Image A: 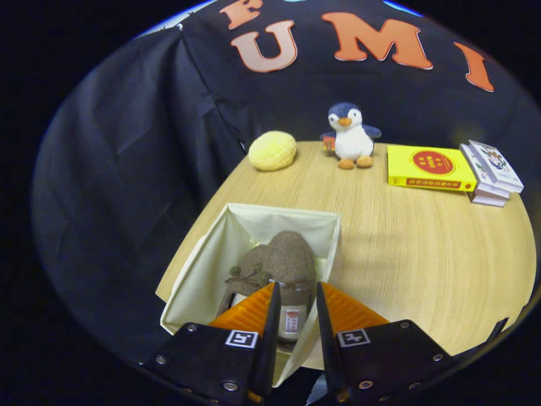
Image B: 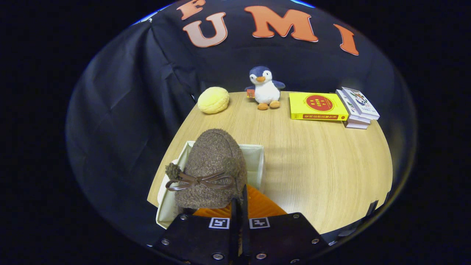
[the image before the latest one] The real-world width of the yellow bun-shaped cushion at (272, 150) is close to 16.3 centimetres.
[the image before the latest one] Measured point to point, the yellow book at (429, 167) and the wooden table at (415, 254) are 29.2 centimetres apart.
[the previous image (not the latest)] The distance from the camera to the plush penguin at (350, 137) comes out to 51.1 centimetres.
